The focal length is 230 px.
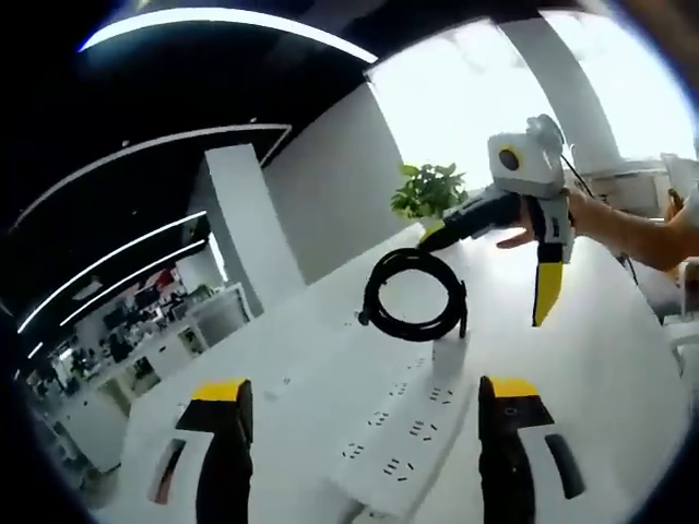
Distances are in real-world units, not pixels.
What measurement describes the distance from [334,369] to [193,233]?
5679 mm

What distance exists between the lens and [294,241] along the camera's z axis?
3727 millimetres

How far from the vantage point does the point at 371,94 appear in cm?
200.1

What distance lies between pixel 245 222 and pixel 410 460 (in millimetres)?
2797

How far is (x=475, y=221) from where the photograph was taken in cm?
23.8

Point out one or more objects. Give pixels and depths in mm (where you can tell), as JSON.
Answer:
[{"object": "black coiled cable", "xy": [414, 296]}, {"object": "white desk", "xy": [612, 371]}, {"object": "potted plant", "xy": [428, 192], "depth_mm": 874}, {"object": "white charger", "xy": [448, 352], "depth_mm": 217}, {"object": "white power strip", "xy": [402, 439], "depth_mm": 187}]

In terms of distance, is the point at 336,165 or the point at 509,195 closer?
the point at 509,195

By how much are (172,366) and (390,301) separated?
2.04m

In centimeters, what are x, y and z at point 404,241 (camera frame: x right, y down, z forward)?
(24.7, -19.2, 128.0)

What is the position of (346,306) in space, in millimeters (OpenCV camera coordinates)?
(-39, 85, 650)

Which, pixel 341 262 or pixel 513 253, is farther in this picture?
pixel 341 262

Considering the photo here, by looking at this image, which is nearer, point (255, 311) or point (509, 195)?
point (509, 195)

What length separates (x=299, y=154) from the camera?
291.1 cm

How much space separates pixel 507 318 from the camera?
30.8 cm

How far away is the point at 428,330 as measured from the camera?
0.22 m

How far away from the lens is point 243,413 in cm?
7.7

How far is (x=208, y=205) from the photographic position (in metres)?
2.42

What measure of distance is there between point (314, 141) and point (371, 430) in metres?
3.23
